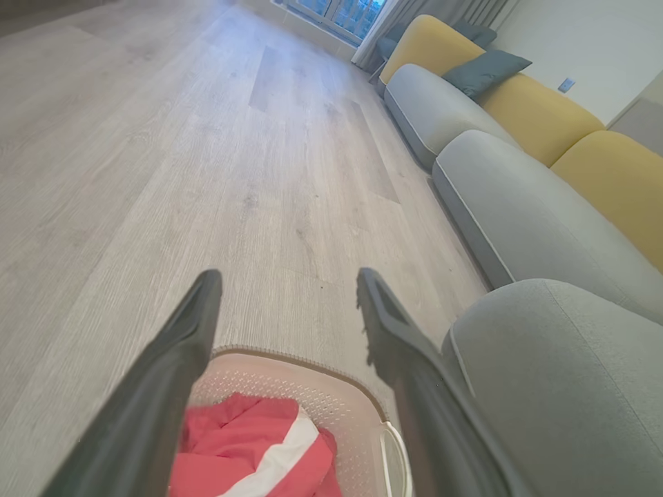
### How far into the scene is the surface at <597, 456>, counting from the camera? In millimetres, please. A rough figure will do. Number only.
495

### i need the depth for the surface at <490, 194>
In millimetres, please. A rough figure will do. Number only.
1446

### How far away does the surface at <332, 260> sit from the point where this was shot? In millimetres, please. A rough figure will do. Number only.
976

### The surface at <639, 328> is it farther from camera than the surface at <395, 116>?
no

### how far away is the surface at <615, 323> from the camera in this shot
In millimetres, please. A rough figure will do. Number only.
640

